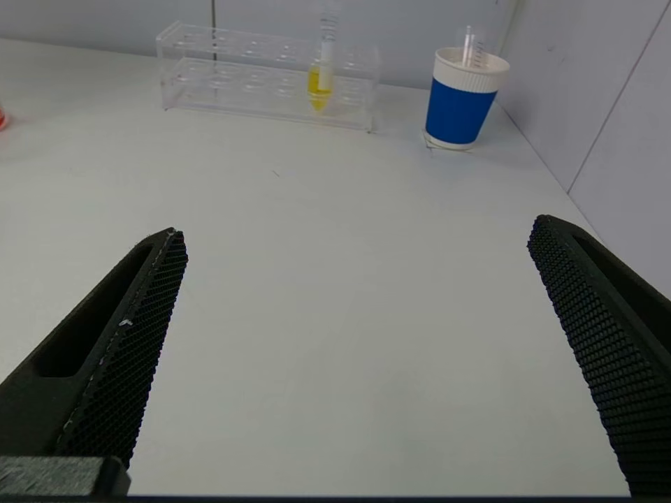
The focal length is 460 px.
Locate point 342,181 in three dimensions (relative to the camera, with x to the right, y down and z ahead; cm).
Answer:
(0.6, -6.5, 42.7)

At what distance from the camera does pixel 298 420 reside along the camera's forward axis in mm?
231

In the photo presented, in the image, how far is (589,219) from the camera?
1.404 ft

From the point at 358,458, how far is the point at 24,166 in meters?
0.362

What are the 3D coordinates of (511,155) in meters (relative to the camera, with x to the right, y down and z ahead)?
(0.200, -0.110, 0.527)

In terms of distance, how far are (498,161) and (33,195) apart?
45.0 centimetres

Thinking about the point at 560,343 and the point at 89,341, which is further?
the point at 560,343

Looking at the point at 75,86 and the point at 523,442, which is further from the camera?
the point at 75,86

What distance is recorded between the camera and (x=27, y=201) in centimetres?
34.0

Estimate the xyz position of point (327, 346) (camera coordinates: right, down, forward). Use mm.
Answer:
(-5, 57, 272)

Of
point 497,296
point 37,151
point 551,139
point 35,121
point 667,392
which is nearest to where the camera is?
point 667,392

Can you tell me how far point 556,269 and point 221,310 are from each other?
215 mm

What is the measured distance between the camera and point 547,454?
0.235m

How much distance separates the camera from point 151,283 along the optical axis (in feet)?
0.335

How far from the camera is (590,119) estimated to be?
0.442 m

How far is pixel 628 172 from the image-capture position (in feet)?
1.260

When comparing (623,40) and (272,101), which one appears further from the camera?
(272,101)

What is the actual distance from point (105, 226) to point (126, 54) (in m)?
0.403

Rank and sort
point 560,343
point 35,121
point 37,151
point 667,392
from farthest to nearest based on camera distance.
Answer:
point 35,121 > point 37,151 > point 560,343 > point 667,392

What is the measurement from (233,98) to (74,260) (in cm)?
29.7

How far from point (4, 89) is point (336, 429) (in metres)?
0.526

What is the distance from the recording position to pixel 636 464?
0.081m

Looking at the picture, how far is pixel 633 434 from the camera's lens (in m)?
0.081
